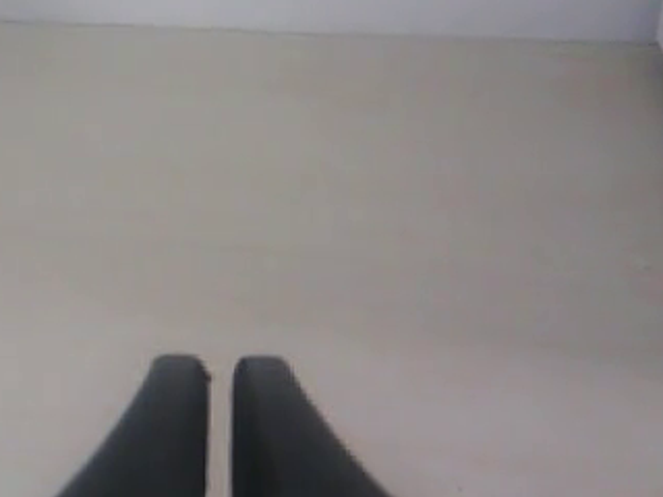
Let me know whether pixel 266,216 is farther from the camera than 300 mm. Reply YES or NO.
YES
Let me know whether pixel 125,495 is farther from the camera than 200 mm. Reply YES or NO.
NO
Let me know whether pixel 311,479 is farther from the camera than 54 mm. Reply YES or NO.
YES
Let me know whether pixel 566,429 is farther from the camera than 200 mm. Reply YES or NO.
YES
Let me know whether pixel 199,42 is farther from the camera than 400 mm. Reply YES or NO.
YES
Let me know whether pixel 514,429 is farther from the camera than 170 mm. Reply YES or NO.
YES
